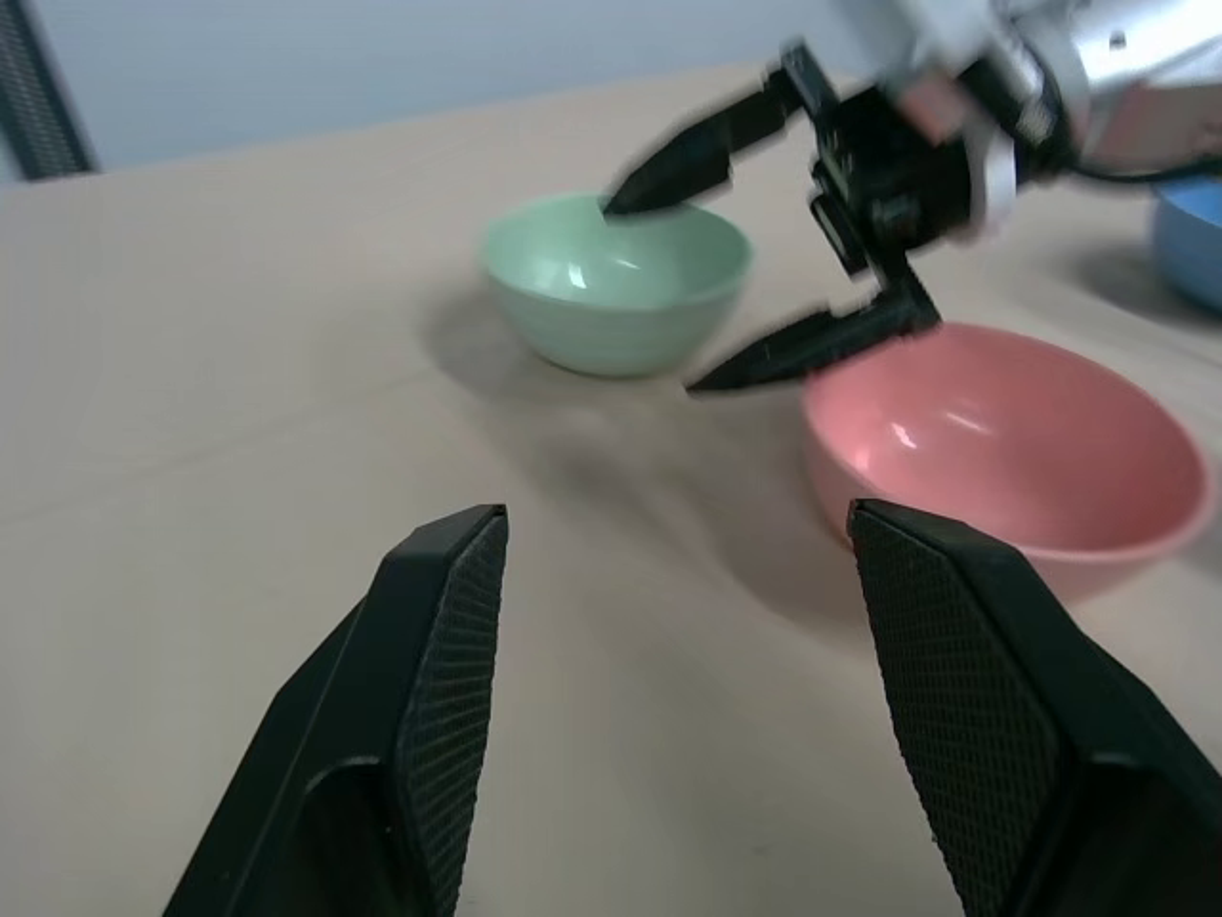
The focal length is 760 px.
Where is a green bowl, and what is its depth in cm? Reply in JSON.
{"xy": [615, 279], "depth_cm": 40.0}
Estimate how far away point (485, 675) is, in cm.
8.4
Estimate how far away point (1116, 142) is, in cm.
23.7
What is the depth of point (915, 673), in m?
0.082
